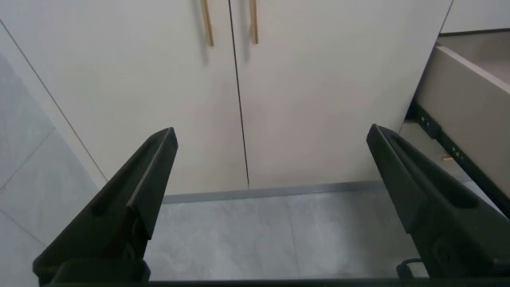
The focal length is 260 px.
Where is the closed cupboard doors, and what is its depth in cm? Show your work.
Location: (319, 80)
Edge pixels: (241, 94), (413, 94)
Span in the image = 413 - 241 = 172 px
Physical span ≈ 40.6 cm
Distance from the camera = focal length × physical span / span in the image = 260 × 40.6 / 172 = 61.4 cm
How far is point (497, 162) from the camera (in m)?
0.433
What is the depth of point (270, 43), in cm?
50.2
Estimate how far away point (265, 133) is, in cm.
66.3
